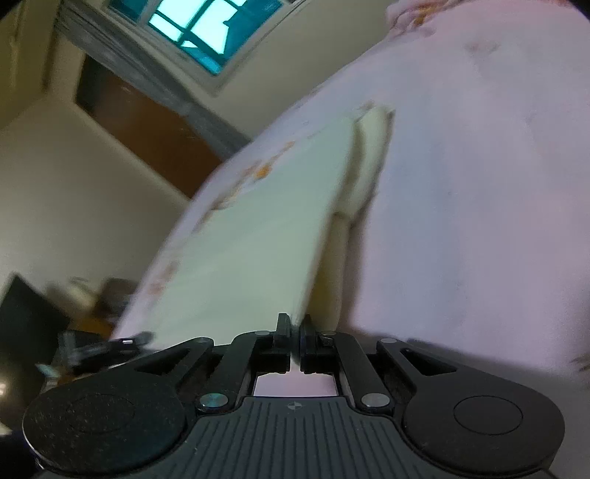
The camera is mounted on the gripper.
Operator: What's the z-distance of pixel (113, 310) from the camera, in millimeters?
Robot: around 1780 mm
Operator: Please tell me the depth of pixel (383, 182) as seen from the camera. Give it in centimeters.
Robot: around 18.0 cm
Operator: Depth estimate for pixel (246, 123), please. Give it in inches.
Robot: around 71.7 in
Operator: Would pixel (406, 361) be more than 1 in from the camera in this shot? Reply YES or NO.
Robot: YES
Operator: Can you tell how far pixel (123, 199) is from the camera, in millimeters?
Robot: around 2252 mm
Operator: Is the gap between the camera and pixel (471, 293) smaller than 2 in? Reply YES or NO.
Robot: NO
